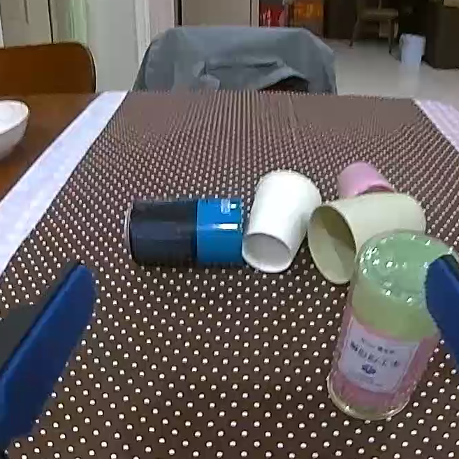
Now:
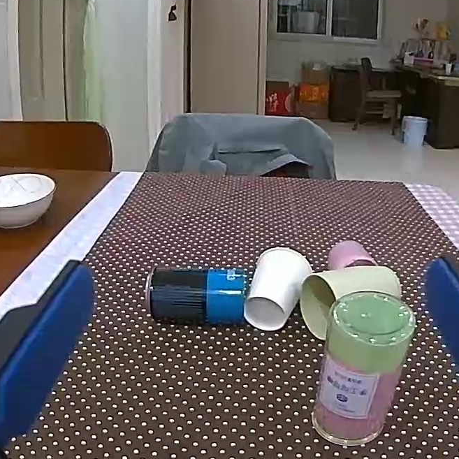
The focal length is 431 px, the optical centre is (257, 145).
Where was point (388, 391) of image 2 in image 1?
[422, 359]
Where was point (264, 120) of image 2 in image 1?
[259, 32]
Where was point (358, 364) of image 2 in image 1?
[391, 330]
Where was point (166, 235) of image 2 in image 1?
[152, 160]
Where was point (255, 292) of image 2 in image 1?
[254, 226]
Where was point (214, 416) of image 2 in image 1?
[210, 385]
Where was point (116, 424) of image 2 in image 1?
[93, 399]
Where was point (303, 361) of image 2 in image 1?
[314, 310]
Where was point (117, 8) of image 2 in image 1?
out of view
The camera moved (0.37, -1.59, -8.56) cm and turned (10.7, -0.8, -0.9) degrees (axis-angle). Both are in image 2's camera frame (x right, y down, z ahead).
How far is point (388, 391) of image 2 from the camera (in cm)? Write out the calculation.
Match in image 1: (422, 359)
Lens distortion: too large to triangulate
Depth ≈ 29.2 cm
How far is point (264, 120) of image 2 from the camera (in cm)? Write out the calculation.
Match in image 1: (259, 32)
Lens distortion: small
Corrected for the turn = (259, 32) rotated by (-10.7, 0.8, 0.9) degrees = (266, 115)
Parallax in y = 115 - 120 = -5 px, too small to triangulate
Depth ≈ 122.9 cm
